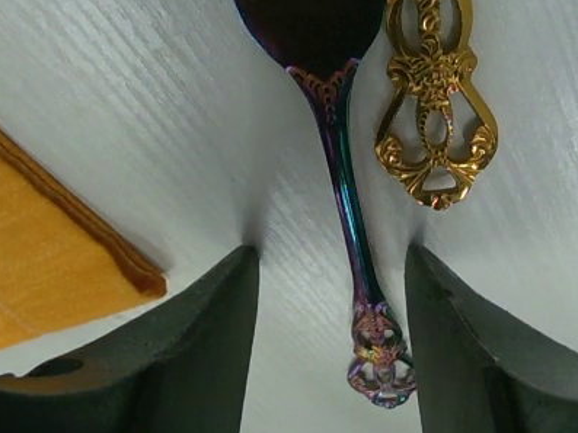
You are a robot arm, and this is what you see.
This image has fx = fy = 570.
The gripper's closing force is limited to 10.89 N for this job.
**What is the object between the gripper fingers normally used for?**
It is normally used for eating, stirring or serving food.

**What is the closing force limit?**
The closing force limit is 10.89 N.

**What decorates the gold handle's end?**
Ornate openwork scrolls

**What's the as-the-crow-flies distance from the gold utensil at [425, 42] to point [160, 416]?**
about 2.9 inches

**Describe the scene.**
A dark, iridescent spoon with a decorative handle lies on a pale surface, its handle between two black gripper fingers. An ornate gold handle is at the upper right, partly out of view. A yellow-orange fabric item with a brown edge is at the left.

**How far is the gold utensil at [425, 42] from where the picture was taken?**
about 3.9 inches

